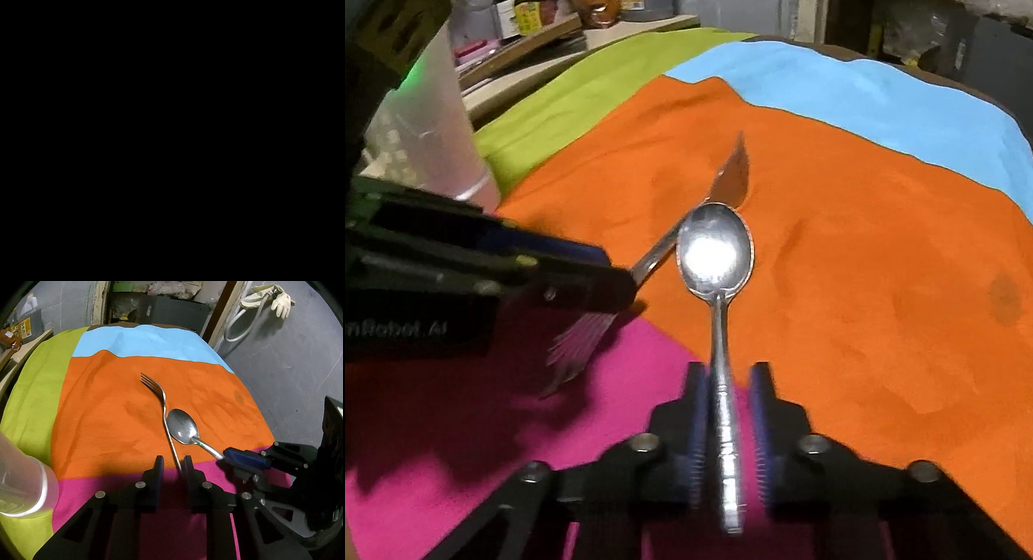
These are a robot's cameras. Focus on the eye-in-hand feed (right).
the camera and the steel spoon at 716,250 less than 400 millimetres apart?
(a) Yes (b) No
a
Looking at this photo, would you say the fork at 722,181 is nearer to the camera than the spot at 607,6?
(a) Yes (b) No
a
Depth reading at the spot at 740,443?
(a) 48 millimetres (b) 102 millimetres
b
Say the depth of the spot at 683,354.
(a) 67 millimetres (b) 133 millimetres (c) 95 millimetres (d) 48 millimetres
b
